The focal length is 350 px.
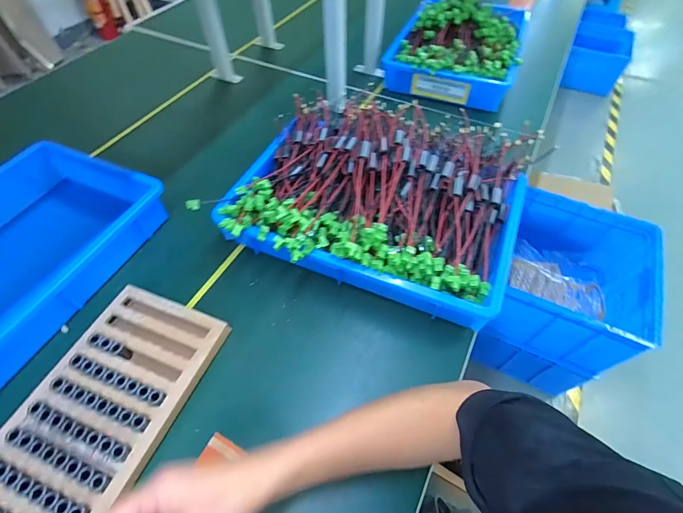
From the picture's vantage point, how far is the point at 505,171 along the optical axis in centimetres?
56.2

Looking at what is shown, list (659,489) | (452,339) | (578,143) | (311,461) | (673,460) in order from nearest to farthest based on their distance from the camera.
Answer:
(659,489), (311,461), (452,339), (673,460), (578,143)

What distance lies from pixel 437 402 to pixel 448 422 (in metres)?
0.020

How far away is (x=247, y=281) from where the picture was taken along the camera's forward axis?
0.563 metres

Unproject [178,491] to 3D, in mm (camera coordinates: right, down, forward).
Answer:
(-132, 190, 287)

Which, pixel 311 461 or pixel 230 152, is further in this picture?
pixel 230 152

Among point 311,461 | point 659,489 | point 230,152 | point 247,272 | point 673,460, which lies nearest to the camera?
point 659,489

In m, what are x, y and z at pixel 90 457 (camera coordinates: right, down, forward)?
(-0.281, 0.225, 0.397)

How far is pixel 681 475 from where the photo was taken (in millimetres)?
1006

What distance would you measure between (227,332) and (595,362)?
0.912 metres

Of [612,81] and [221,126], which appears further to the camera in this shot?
[612,81]

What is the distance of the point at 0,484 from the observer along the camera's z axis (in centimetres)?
37.7

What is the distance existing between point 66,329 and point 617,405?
144.3 cm

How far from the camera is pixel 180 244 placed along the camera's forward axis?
1.969ft

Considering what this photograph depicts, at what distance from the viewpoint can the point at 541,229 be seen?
3.597 ft

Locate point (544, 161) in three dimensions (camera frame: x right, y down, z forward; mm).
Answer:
(955, -445, 1671)

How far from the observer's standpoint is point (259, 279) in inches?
22.27

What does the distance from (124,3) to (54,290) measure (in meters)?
2.455

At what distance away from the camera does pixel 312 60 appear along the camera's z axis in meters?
0.989

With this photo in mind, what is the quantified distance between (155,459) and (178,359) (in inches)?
4.49

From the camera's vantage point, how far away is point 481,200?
53.2 centimetres

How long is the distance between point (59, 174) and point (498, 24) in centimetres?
95.4
